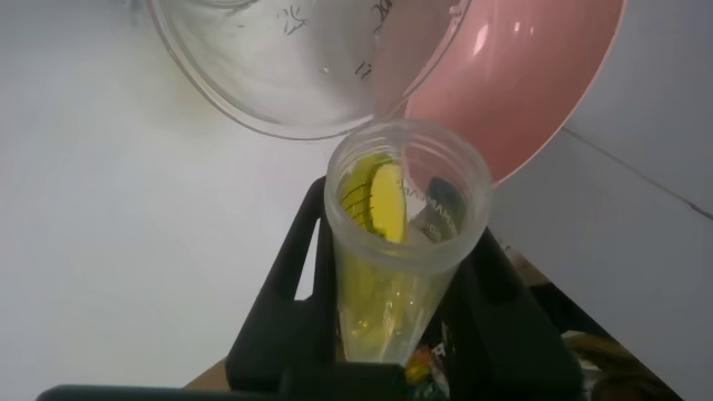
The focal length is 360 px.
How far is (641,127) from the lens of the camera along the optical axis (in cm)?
30.4

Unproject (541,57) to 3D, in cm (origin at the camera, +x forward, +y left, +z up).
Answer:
(23.6, -12.4, 9.7)

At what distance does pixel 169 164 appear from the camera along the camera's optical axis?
0.202 meters

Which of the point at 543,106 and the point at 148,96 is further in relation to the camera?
the point at 543,106

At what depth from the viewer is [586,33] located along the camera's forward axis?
0.214 meters

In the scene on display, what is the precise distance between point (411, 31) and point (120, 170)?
16.6 cm

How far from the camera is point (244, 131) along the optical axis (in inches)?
8.40

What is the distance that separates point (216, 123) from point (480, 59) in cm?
17.5

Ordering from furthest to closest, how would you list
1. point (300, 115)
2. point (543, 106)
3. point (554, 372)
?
point (543, 106), point (300, 115), point (554, 372)

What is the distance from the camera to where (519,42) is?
0.768 feet

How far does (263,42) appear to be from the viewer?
0.608 feet

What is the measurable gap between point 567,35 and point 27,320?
1.230 ft

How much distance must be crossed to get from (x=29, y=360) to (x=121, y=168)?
16.2 centimetres

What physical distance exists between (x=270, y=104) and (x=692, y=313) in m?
0.464

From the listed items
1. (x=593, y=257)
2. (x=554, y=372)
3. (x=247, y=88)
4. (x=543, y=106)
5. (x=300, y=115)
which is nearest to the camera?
(x=554, y=372)

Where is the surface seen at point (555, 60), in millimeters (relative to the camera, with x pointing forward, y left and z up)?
(233, -131, 94)

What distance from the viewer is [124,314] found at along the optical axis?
0.257 metres

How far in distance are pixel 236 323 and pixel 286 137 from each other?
0.198 m

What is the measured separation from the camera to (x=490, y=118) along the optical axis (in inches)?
10.23

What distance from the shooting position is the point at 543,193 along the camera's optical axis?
0.484m

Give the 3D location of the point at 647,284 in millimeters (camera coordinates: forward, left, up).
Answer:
(406, -334, -91)

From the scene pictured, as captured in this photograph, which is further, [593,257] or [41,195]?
[593,257]
